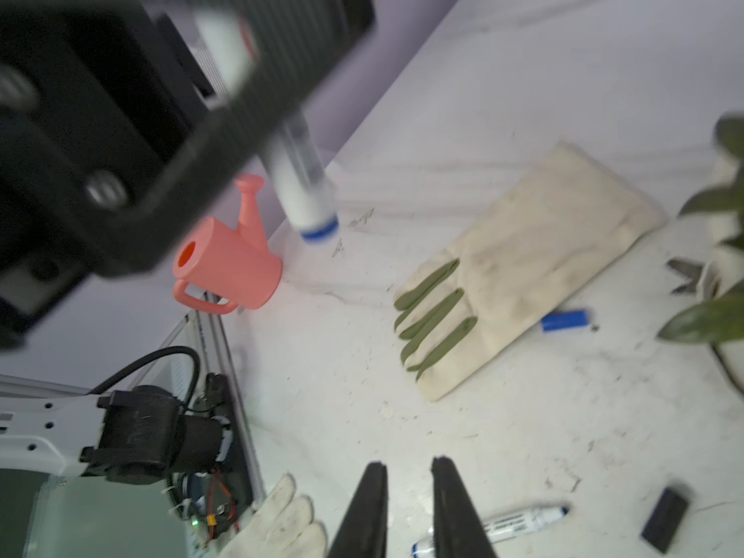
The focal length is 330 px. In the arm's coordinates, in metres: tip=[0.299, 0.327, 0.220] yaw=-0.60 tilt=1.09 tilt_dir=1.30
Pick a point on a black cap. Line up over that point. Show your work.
Black cap: at (665, 517)
Going straight down, the gripper lands at: (546, 485)
Gap right in the image ≈ 0.067 m
Gap up in the image ≈ -0.016 m
Image right, in the arm's axes = (cos(yaw), sin(yaw)) = (cos(-0.60), sin(-0.60)) = (0.825, -0.565)
Image up, in the arm's axes = (-sin(yaw), cos(yaw)) = (0.565, 0.825)
Move = gap right · image right + gap up · image up = 0.067 · (0.825, -0.565) + (-0.016) · (0.565, 0.825) = (0.046, -0.051) m
Target = tip + move = (0.299, 0.327) + (0.046, -0.051) = (0.345, 0.276) m
Length of the move = √(0.046² + (-0.051)²) = 0.069 m
Lined up before the move (within 0.02 m)? 0.069 ≥ 0.02, so no
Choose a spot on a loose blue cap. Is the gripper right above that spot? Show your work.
Loose blue cap: at (566, 319)
Going straight down, the gripper lands at: (546, 485)
Gap right in the image ≈ 0.041 m
Gap up in the image ≈ 0.110 m
Image right, in the arm's axes = (cos(yaw), sin(yaw)) = (cos(-0.60), sin(-0.60)) = (0.825, -0.565)
Image up, in the arm's axes = (-sin(yaw), cos(yaw)) = (0.565, 0.825)
Move = gap right · image right + gap up · image up = 0.041 · (0.825, -0.565) + 0.110 · (0.565, 0.825) = (0.096, 0.068) m
Target = tip + move = (0.299, 0.327) + (0.096, 0.068) = (0.395, 0.395) m
Length of the move = √(0.096² + 0.068²) = 0.118 m
Lined up (within 0.02 m)? 0.118 ≥ 0.02, so no
